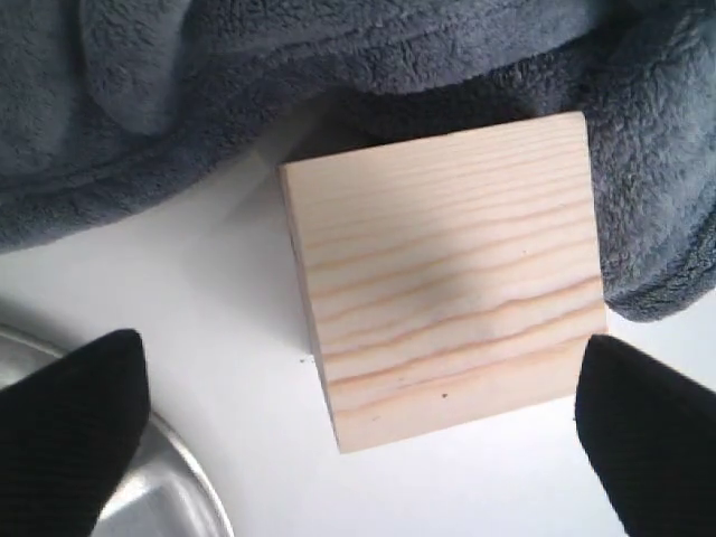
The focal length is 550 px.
Q1. how far from the grey-blue towel at (x=225, y=101) are the gripper tips right now
A. 7 inches B. 4 inches C. 12 inches
A1. B

Q2. Give me the range from the camera to the wooden cube at (x=448, y=281).
A. 55 inches B. 6 inches C. 26 inches D. 12 inches
A2. B

Q3. On which side, left or right, of the fingers is the wooden cube at (x=448, y=281)?
A. right B. left
A3. A

Q4. In the end effector's frame, what displacement reaches the plate at (x=188, y=492)?
A. right: 3 inches, up: 4 inches, forward: 3 inches B. left: 3 inches, down: 4 inches, forward: 3 inches C. right: 3 inches, down: 4 inches, forward: 3 inches D. left: 3 inches, up: 4 inches, forward: 3 inches
A4. B

